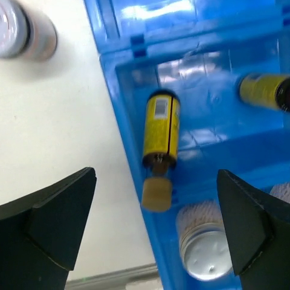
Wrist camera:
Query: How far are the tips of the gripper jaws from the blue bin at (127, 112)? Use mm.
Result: 103 millimeters
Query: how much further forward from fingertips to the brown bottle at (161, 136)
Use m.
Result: 0.087 meters
